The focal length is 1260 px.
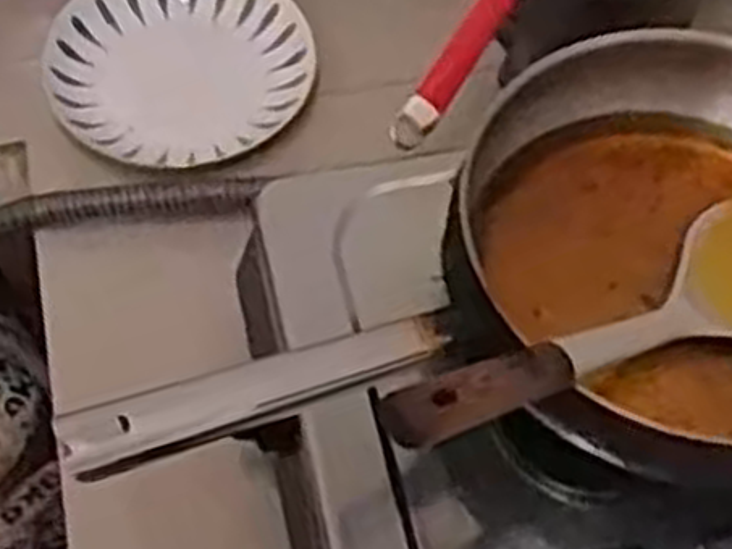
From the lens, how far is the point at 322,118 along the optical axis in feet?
3.102

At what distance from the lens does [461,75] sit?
825 millimetres

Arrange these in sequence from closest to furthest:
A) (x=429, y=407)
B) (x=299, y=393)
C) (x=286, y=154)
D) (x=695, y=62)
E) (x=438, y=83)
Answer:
(x=429, y=407) < (x=299, y=393) < (x=695, y=62) < (x=438, y=83) < (x=286, y=154)

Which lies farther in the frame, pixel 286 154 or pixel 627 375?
pixel 286 154

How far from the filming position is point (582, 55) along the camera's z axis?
73.1 centimetres

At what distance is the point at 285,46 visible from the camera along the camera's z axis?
3.247 feet

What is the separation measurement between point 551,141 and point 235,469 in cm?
31.1

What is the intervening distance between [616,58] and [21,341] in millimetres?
675

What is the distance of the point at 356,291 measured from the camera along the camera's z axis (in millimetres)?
802

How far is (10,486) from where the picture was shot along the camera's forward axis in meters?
1.193

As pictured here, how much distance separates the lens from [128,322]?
0.972m

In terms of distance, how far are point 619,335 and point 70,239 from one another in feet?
1.500

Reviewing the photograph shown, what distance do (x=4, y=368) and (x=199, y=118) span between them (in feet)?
1.237

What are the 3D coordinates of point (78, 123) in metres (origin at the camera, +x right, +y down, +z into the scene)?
(-0.222, -0.117, 0.957)

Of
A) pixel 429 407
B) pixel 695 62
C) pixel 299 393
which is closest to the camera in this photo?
pixel 429 407

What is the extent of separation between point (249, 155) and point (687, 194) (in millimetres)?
328

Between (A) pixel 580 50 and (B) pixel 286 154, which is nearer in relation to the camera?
(A) pixel 580 50

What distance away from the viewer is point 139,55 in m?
0.998

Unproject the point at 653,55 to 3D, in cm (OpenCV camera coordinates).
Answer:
(16.8, -12.8, 73.7)

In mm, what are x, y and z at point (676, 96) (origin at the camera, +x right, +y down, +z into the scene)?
(184, -106, 749)

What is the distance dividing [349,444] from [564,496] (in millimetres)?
162

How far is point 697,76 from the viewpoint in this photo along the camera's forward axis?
2.430 feet

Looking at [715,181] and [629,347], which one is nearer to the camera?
[629,347]
